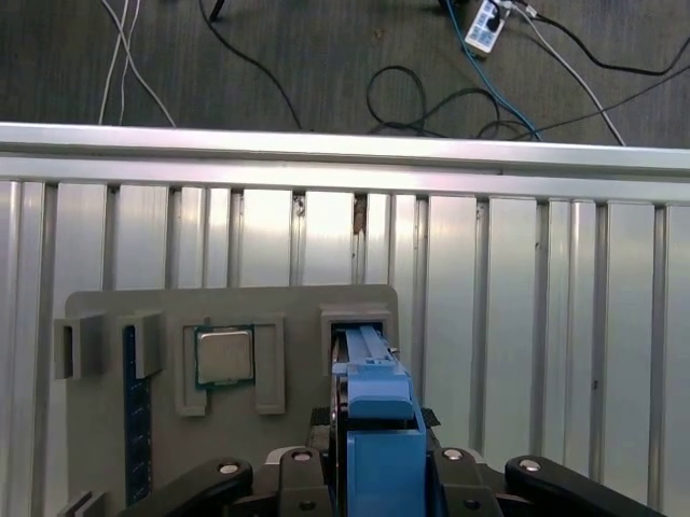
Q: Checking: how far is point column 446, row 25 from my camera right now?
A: 113.7 cm
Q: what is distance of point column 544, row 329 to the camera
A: 28.2 cm
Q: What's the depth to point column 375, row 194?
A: 27.9 cm
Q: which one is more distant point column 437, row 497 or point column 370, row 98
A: Point column 370, row 98
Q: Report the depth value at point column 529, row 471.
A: 11.0 cm
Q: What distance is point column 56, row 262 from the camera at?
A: 27.3 cm
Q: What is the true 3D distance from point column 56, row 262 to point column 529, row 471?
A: 29.0 cm
